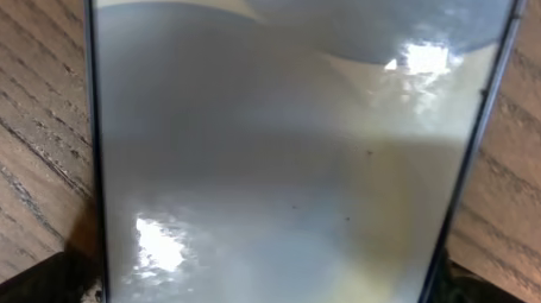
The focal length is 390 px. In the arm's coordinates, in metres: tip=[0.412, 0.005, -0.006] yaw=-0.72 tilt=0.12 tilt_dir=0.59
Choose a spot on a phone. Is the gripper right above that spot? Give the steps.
Phone: pixel (289, 127)
Where the gripper would land: (251, 269)
Offset right in the picture: about 0.008 m
Offset up in the picture: about 0.038 m
Picture right, in the arm's axes = (cos(yaw), sin(yaw)) = (cos(-0.72), sin(-0.72)) = (0.752, -0.659)
Picture up, in the arm's axes = (-sin(yaw), cos(yaw)) = (0.659, 0.752)
Move = offset right * picture right + offset up * picture up = 0.008 * (0.752, -0.659) + 0.038 * (0.659, 0.752) = (0.031, 0.023) m
Target = tip + move = (0.412, 0.005) + (0.031, 0.023) = (0.443, 0.028) m
Distance to move = sqrt(0.031^2 + 0.023^2) = 0.039 m
Lined up (within 0.02 m)? 0.039 >= 0.02, so no
